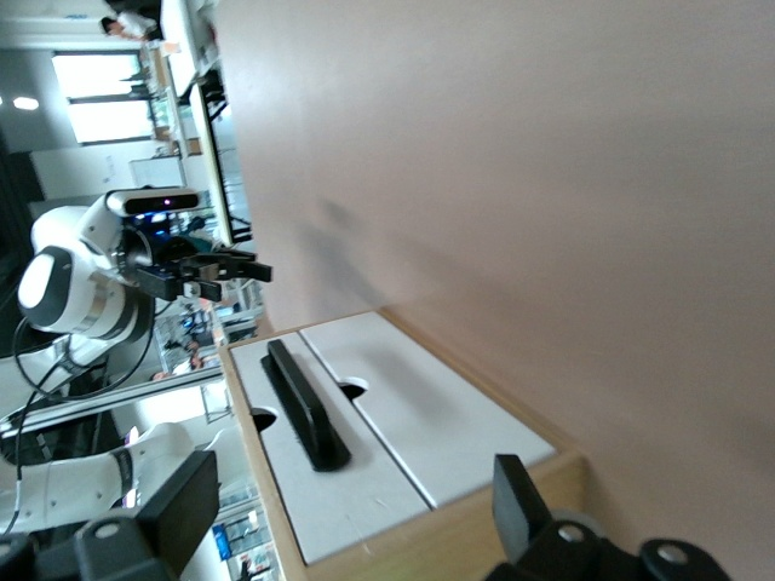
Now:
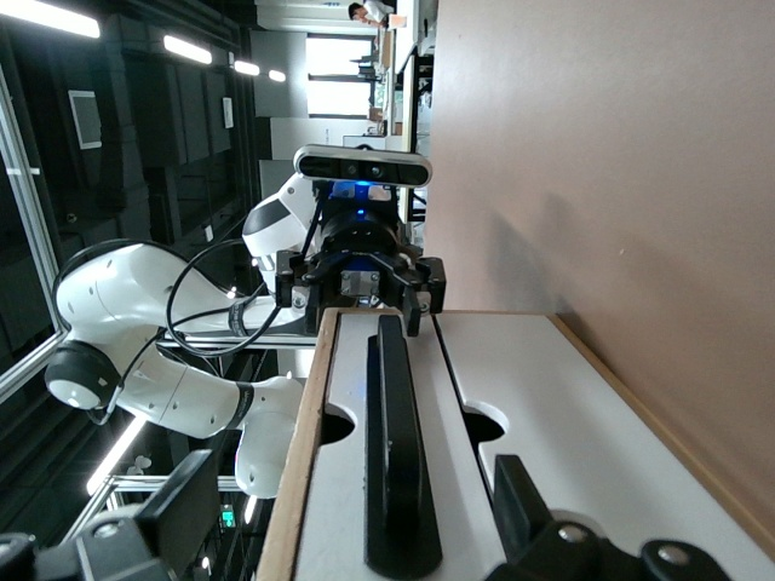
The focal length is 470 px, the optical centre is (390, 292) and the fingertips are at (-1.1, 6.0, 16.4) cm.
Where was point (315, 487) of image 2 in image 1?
[269, 451]
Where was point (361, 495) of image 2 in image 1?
[298, 445]
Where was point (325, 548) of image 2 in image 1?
[289, 474]
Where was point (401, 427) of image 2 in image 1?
[311, 400]
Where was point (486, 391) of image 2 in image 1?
[349, 370]
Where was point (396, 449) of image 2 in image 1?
[313, 409]
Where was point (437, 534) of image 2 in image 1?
[345, 446]
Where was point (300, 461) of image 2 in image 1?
[254, 441]
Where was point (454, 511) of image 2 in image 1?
[350, 435]
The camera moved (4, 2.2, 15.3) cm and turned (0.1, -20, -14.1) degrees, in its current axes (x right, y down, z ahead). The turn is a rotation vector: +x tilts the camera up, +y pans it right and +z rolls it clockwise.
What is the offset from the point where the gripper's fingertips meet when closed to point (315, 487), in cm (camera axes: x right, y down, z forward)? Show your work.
Same point in image 1: (269, 451)
Lens distortion: small
With the camera's turn undone = (269, 451) rotated by (-0.1, 20, 14.1) degrees = (400, 432)
Disparity in x = 400 - 315 = 85 px
Pixels from centre = 400 - 390 = 10 px
Depth = (focal length * move right - pixels from centre * move ahead) / disparity = (470 * 4 - 10 * 15.3) / 85 = (1880 - 153) / 85 = 1727 / 85 = 20.3 cm
Right of the camera = (x - centre x) * depth / focal length = (315 - 390) * 20.3 / 470 = -3.2 cm
Down from the camera = (y - centre y) * depth / focal length = (487 - 292) * 20.3 / 470 = 8.4 cm
Offset = (right, down, depth) - fingertips = (-3.2, 8.4, 20.3) - (-1.1, 6.0, 16.4) = (-2.1, 2.4, 3.9) cm
Between the fingers? no
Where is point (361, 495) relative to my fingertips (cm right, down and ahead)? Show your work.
Same point in image 1: (298, 445)
Lens distortion: small
With the camera's turn undone = (298, 445) rotated by (-0.1, 20, 14.1) degrees = (428, 436)
Disparity in x = 428 - 361 = 67 px
Pixels from centre = 428 - 390 = 38 px
Depth = (focal length * move right - pixels from centre * move ahead) / disparity = (470 * 4 - 38 * 15.3) / 67 = (1880 - 581.4) / 67 = 1298.6 / 67 = 19.4 cm
Right of the camera = (x - centre x) * depth / focal length = (361 - 390) * 19.4 / 470 = -1.2 cm
Down from the camera = (y - centre y) * depth / focal length = (495 - 292) * 19.4 / 470 = 8.4 cm
Offset = (right, down, depth) - fingertips = (-1.2, 8.4, 19.4) - (-1.1, 6.0, 16.4) = (-0.1, 2.4, 3.0) cm
Between the fingers? no
